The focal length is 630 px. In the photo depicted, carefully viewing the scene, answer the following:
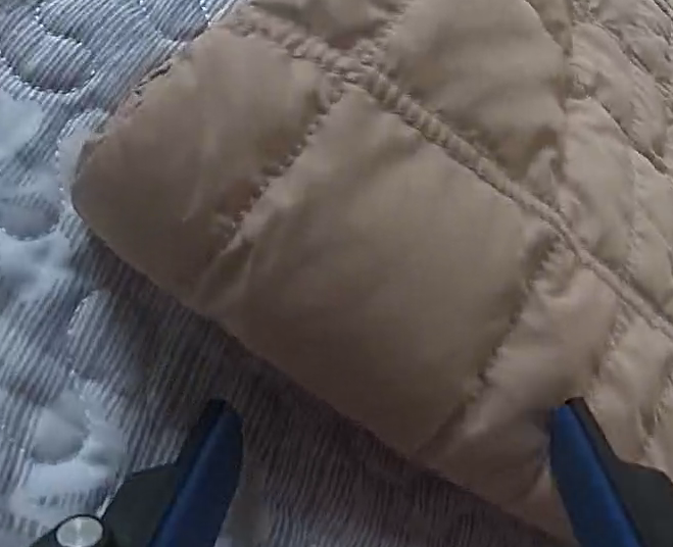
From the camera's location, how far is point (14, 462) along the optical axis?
9.9cm

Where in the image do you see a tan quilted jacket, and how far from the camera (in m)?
[495,160], 0.118 m

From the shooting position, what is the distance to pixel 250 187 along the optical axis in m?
0.097

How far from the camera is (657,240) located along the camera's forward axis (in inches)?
5.54

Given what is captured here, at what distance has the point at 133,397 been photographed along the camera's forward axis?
115 millimetres

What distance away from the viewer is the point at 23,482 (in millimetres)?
98

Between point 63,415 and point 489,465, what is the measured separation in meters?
0.082

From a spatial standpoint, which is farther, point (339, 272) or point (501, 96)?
point (501, 96)

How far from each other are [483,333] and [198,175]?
5.7 cm

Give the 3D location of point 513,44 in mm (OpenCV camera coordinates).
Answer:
(39, -51, 129)

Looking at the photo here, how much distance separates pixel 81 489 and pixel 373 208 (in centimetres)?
7.3

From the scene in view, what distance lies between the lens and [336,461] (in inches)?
5.19

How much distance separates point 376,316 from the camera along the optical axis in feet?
0.343

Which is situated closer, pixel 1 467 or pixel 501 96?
pixel 1 467

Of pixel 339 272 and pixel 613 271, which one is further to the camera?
pixel 613 271

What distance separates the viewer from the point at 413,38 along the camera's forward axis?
0.115 metres

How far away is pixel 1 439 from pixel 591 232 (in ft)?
0.416

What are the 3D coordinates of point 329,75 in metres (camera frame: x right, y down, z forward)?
(-0.002, -0.034, 0.105)
